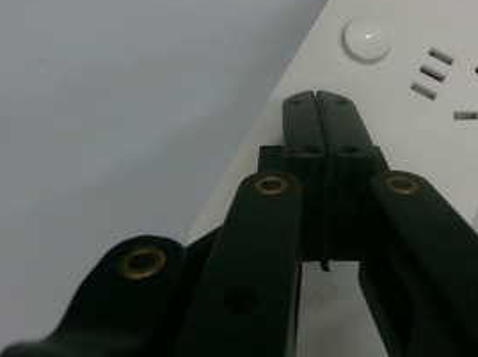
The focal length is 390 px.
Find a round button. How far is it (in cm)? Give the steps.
Location: (366, 41)
Edges: (343, 40), (390, 40)
Span in the image = 390 - 343 = 47 px
True span: about 1.4 cm
Depth = focal length * true span / span in the image = 390 * 1.4 / 47 = 11.6 cm
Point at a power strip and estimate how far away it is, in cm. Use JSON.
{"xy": [427, 43], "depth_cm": 11.8}
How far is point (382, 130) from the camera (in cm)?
11.2
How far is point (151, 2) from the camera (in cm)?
15.4
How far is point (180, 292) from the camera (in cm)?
5.7
